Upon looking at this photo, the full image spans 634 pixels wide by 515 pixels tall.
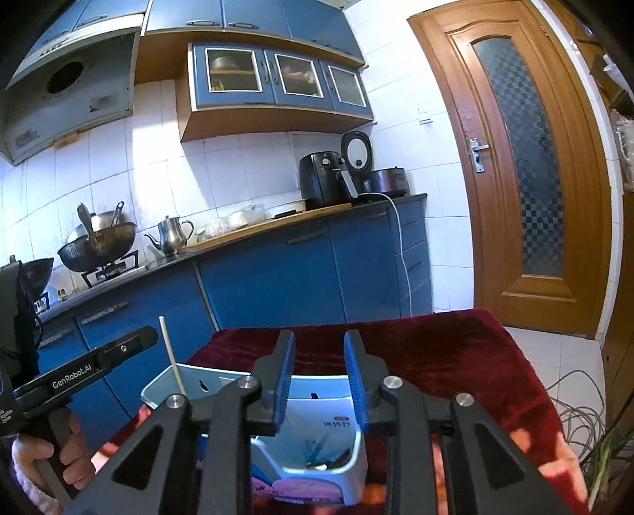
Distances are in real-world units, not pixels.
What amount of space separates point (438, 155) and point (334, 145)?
0.694m

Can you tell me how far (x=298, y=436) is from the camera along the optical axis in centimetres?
18.4

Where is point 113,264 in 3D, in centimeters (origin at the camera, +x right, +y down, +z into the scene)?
(-69.2, -3.5, 61.0)

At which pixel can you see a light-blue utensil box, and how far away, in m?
(317, 420), 0.172 m

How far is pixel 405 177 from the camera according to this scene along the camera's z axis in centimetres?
124.8

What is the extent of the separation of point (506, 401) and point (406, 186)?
1296 mm

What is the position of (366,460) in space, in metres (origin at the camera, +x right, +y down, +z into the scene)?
(0.045, 0.172, 0.174)

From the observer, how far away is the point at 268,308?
2.387 ft

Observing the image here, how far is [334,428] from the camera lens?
172 millimetres

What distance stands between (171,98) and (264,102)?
1.755 ft

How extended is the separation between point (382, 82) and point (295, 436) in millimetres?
1702

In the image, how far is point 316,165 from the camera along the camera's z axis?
1048 mm

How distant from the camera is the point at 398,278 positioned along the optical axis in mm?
1172

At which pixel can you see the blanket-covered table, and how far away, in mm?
(436,348), 314 mm

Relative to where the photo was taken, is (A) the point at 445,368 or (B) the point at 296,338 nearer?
(A) the point at 445,368

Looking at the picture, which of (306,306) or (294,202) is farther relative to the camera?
(294,202)

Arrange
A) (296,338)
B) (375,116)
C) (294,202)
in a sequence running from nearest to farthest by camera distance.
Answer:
(296,338), (294,202), (375,116)

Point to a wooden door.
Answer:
[527,178]

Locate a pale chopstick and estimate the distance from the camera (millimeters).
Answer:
(172, 356), 208 millimeters

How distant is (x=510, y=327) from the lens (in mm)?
1041

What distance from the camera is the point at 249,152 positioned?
3.731 ft
